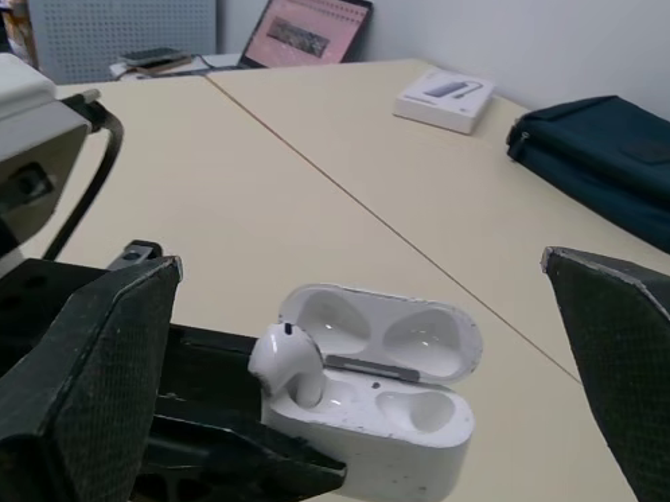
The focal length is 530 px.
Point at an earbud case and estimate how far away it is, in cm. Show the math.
Position in the image: (370, 399)
Opposite edges: (254, 378), (473, 414)
Size in pixels = √((473 - 254)² + (414 - 378)²) = 222 px
Real size ≈ 5.1 cm
Distance from the camera = focal length × real size / size in pixels = 530 × 5.1 / 222 = 12.2 cm
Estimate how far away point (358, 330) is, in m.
0.135
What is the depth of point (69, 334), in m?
0.070
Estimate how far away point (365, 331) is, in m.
0.134
